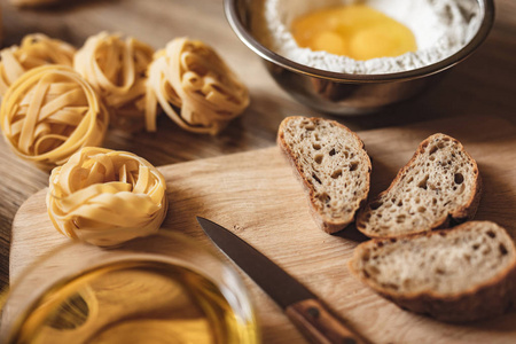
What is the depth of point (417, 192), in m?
0.41
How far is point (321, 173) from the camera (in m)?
0.42
